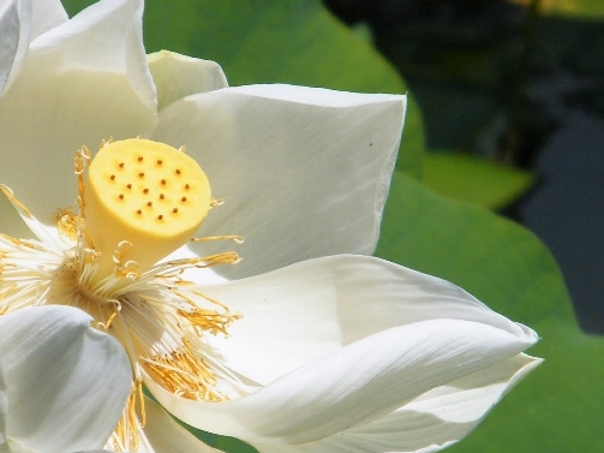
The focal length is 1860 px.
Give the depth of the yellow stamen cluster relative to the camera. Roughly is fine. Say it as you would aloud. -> five hundred seven millimetres
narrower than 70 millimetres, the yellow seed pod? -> yes
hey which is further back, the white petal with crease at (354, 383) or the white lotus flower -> the white lotus flower
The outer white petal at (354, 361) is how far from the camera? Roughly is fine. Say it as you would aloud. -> four hundred sixty millimetres
